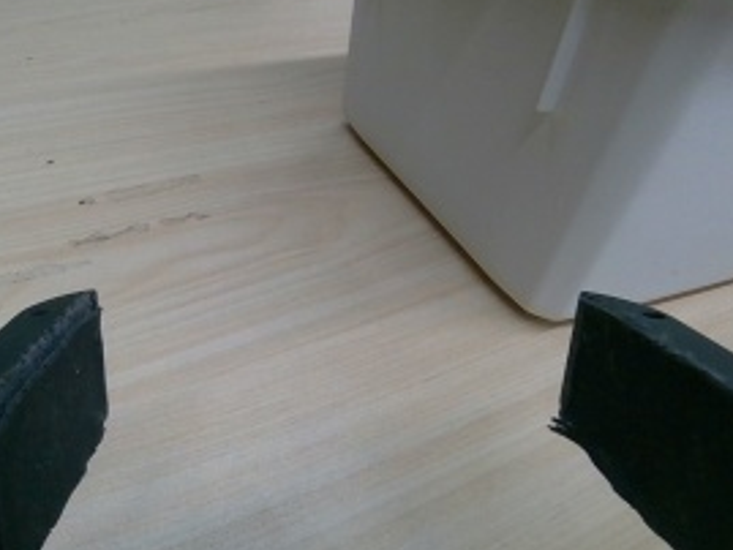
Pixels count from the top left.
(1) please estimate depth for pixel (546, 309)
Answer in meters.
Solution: About 0.205 meters from the camera.
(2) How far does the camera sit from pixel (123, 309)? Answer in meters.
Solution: Pixel (123, 309) sits about 0.187 meters away.
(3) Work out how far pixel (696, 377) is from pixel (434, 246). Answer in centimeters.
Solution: About 16.1 centimeters apart.
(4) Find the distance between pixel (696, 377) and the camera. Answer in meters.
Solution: Roughly 0.081 meters.
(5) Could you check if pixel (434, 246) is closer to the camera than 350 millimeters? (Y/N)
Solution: Y
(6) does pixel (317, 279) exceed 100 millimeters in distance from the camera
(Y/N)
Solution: Y
